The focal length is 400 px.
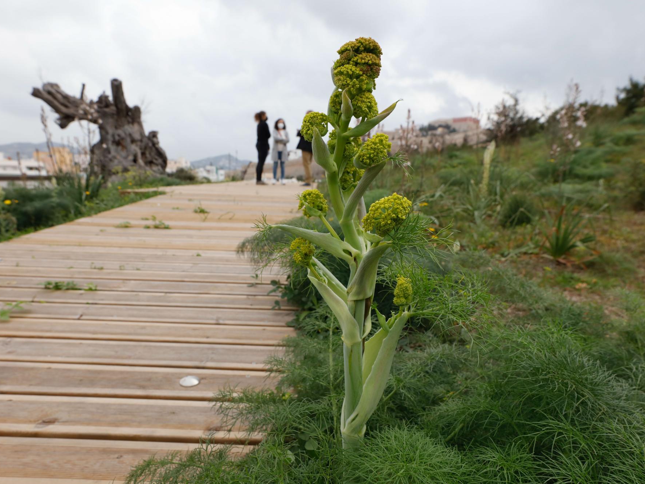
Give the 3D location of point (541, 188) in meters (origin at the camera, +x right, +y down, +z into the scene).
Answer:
(3.56, -0.87, 6.52)

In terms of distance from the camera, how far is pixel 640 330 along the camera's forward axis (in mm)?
1813

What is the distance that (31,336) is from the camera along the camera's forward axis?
2.28m

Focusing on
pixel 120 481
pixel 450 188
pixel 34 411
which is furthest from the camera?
pixel 450 188

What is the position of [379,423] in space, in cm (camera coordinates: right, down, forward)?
(18, 58, 127)

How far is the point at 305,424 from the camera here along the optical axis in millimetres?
1280

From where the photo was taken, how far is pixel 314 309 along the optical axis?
2.62 metres

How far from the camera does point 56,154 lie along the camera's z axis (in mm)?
9484

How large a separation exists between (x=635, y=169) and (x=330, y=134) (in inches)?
282

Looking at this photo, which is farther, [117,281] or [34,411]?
[117,281]

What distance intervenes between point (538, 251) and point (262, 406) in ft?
12.5

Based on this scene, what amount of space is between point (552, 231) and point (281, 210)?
3441 millimetres

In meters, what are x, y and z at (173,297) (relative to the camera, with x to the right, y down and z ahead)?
(-1.09, 0.41, 2.89)

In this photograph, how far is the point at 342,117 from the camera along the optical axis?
860 millimetres

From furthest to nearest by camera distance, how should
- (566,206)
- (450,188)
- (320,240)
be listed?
(450,188), (566,206), (320,240)

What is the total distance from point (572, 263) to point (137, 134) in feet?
43.0

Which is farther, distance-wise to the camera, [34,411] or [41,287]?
[41,287]

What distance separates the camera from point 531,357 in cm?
114

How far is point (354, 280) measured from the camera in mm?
986

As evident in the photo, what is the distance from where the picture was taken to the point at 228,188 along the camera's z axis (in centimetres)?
908

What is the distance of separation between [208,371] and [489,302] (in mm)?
1431

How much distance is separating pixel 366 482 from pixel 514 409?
47 centimetres
